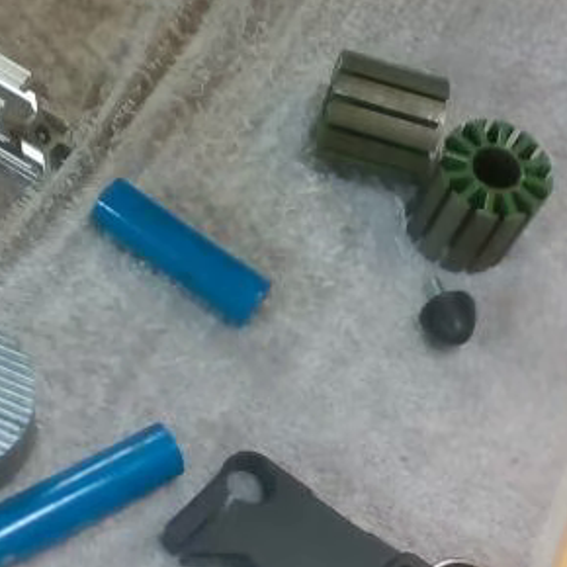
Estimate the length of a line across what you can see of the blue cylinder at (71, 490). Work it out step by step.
Real span ≈ 1.7 cm
Edge pixels: (62, 472), (89, 525)
Span in the image = √((89 - 62)² + (525 - 472)²) = 59 px
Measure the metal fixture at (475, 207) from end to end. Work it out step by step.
Real span ≈ 5.4 cm
Edge pixels: (444, 265), (518, 130)
Span in the image = √((518 - 444)² + (265 - 130)²) = 154 px
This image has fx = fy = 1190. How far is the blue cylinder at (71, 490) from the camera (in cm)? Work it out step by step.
Depth = focal length · real span / span in the image = 1190 · 1.7 / 59 = 34.3 cm
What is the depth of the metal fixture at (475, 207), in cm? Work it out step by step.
Depth = focal length · real span / span in the image = 1190 · 5.4 / 154 = 41.7 cm
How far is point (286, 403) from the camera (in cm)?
39.3
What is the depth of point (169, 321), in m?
0.400
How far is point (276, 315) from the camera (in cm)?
40.8
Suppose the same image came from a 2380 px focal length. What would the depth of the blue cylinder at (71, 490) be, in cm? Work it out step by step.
Depth = focal length · real span / span in the image = 2380 · 1.7 / 59 = 68.6 cm
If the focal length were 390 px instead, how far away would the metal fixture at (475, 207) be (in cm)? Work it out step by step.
Depth = focal length · real span / span in the image = 390 · 5.4 / 154 = 13.7 cm
